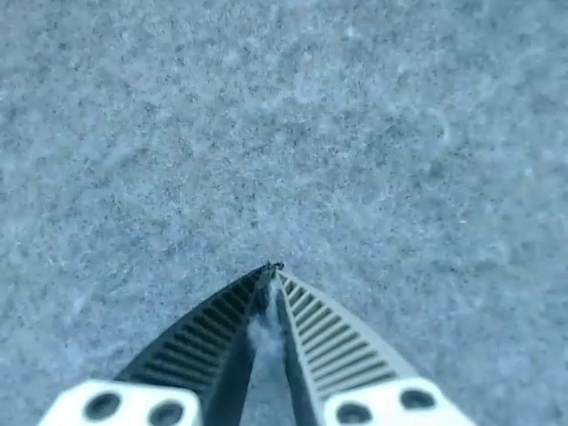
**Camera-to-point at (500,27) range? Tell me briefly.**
12 centimetres from the camera.

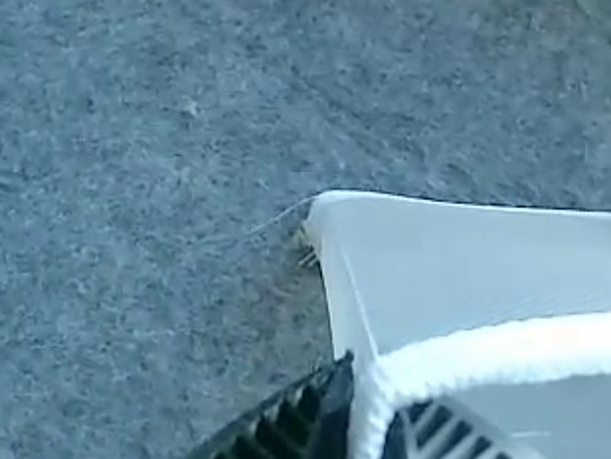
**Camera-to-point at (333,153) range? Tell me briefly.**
31 centimetres from the camera.

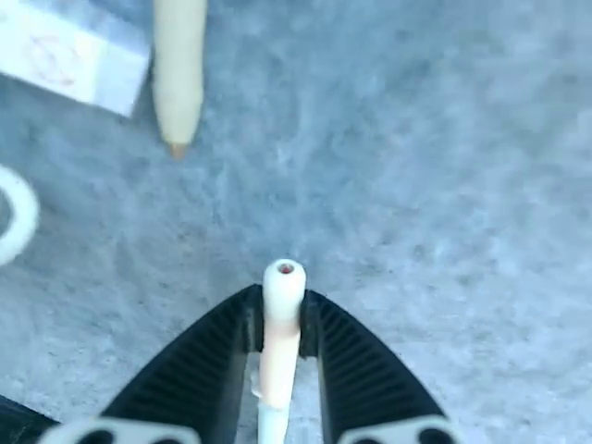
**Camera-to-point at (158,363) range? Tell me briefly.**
9 centimetres from the camera.

